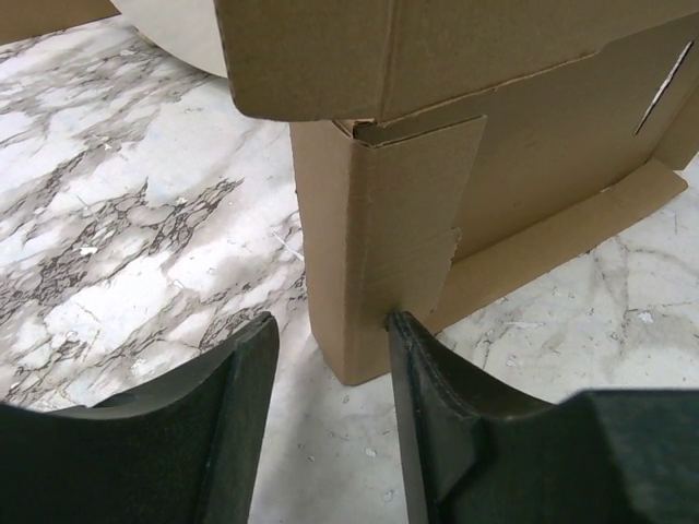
[request] Please estimate how far the cardboard near x=25, y=19 lies ahead of the gripper tips along its pointing axis.
[reply] 296 mm
[request] what sideways move puts the gripper in line with the cardboard near x=25, y=19?
[reply] Left by 255 mm
